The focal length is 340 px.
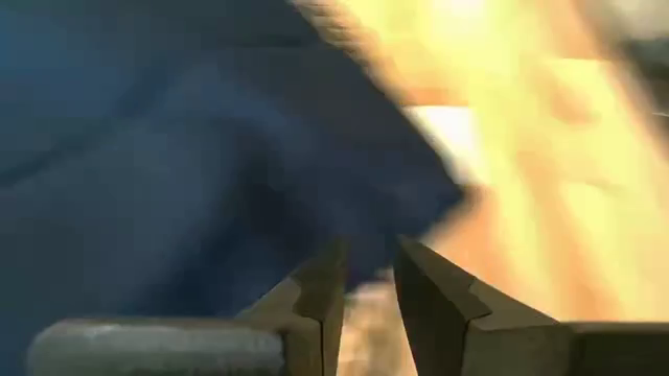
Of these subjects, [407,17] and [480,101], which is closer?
[480,101]

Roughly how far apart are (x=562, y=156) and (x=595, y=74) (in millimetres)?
81

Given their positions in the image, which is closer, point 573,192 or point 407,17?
point 573,192

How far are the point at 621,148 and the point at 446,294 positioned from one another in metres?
0.213

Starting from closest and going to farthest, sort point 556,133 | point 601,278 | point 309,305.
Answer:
point 309,305, point 601,278, point 556,133

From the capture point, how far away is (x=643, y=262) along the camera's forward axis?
7.06 inches

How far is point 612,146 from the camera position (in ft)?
0.680

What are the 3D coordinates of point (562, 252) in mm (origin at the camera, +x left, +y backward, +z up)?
(-118, -175, -32)

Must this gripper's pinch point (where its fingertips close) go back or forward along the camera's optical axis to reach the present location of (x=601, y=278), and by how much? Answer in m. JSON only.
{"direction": "forward", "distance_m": 0.063}

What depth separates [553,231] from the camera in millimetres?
179

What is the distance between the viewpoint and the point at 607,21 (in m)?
0.258

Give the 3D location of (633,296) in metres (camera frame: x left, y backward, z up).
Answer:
(-0.152, -0.171, -0.054)

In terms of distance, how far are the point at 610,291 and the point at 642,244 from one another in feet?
0.122

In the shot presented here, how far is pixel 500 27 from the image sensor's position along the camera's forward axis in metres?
0.238

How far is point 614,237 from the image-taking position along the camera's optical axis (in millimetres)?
182

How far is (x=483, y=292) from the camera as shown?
0.222 ft

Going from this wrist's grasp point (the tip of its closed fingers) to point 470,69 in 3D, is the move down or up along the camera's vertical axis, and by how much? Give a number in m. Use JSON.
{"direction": "up", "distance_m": 0.097}

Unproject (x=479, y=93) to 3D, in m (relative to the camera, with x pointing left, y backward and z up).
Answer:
(-0.088, -0.209, 0.060)

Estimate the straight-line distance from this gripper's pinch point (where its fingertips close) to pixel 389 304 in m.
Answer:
0.050

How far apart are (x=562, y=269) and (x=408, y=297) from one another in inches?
4.97

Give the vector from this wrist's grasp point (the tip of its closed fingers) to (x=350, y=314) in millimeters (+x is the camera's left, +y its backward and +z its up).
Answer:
(4, -33, -33)

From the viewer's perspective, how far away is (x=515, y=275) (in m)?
0.166

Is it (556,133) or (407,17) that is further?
(407,17)

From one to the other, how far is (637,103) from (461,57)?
12.4cm

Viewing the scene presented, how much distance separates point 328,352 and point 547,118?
0.206 metres

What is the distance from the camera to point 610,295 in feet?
0.557

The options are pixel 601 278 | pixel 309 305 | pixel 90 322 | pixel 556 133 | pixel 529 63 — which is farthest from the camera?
pixel 529 63
